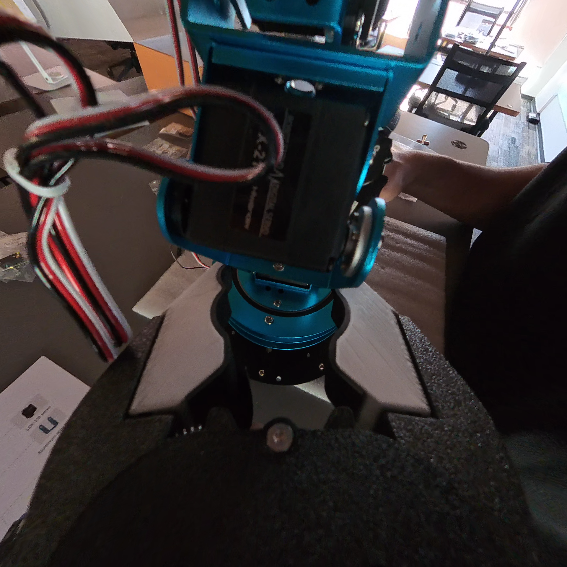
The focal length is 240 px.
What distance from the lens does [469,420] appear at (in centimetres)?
5.9

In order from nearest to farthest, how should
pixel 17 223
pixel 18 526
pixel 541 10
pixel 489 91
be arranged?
pixel 18 526
pixel 17 223
pixel 489 91
pixel 541 10

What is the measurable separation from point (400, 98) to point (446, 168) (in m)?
0.341

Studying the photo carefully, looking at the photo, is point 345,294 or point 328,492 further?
point 345,294

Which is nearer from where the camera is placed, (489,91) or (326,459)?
(326,459)

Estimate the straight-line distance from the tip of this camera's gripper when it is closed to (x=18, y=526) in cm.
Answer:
24.5

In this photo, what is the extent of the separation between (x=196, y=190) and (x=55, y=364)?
25.1 cm

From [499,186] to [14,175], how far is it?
449mm

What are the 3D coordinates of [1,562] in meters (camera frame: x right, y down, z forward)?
(-0.174, 0.172, 0.147)

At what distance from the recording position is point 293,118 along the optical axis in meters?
0.058

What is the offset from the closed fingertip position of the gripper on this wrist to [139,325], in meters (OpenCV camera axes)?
(-0.143, 0.056, 0.083)

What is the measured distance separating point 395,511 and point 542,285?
0.858ft

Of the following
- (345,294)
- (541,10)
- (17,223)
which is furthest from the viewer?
(541,10)

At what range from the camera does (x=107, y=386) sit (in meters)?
0.066

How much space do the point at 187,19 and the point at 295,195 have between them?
0.148 feet

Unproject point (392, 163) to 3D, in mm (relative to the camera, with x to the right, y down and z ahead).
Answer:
(143, -157, 311)

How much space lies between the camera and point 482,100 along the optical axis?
5.499ft

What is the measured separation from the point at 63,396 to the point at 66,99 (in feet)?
1.696

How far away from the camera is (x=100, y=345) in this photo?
3.12 inches

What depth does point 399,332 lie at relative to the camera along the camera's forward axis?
83mm

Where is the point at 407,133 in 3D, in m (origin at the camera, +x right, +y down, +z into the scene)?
(0.279, -0.339, 0.536)

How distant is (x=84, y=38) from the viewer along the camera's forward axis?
0.471 m

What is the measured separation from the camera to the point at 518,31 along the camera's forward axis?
3.530 m

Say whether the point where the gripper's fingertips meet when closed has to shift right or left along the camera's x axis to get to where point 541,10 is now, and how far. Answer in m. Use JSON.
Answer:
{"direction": "right", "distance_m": 3.606}

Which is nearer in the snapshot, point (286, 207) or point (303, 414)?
point (286, 207)

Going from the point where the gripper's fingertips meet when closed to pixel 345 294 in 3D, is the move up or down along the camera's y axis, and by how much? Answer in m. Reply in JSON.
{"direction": "down", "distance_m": 0.019}

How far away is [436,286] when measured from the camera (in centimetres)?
30.0
